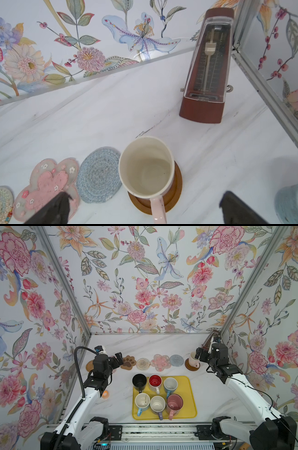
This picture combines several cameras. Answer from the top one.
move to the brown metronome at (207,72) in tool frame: 4.5 inches right / 0.9 inches up / 8.2 inches forward
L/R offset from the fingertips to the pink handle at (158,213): 0.8 inches right
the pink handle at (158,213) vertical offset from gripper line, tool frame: 4.4 inches down
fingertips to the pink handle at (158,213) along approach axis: 2.4 inches
